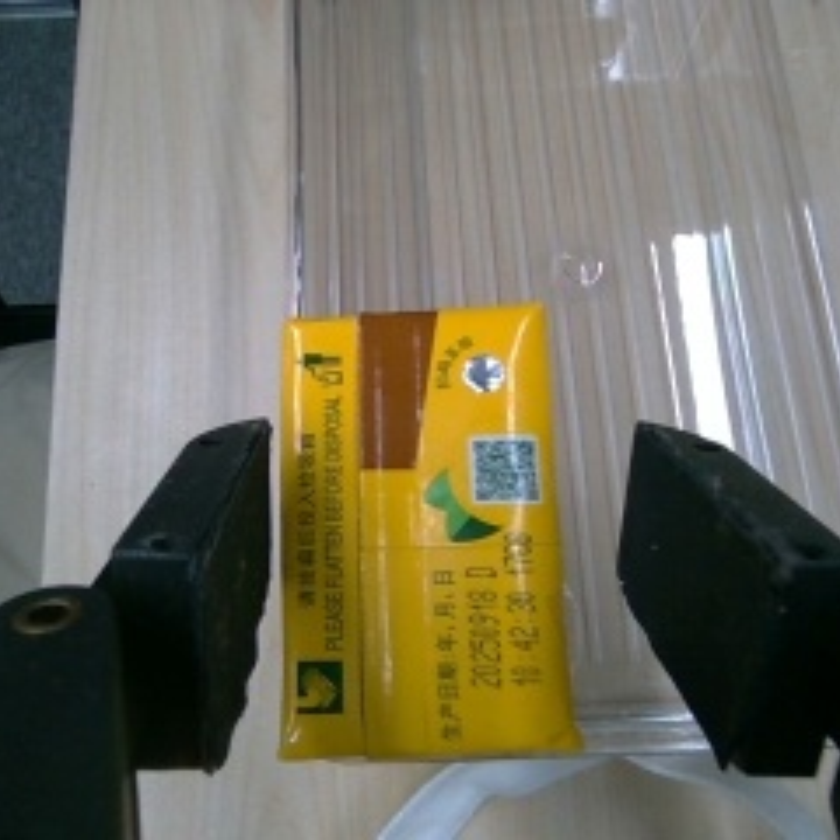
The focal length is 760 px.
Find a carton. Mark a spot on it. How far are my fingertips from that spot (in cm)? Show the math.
Where the fingertips would meet: pixel (433, 478), depth: about 11.2 cm
Carton: pixel (428, 526), depth: about 10.3 cm
Ahead = object depth - fingertip depth = 10.3 - 11.2 = -0.9 cm
Right of the fingertips: about -0.1 cm
Down from the fingertips: about 0.6 cm
Distance = sqrt(ahead^2 + right^2 + down^2) = sqrt((-0.9)^2 + (-0.1)^2 + 0.6^2) = 1.1 cm
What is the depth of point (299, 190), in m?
0.249
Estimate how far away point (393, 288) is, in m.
0.238
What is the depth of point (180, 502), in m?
0.078
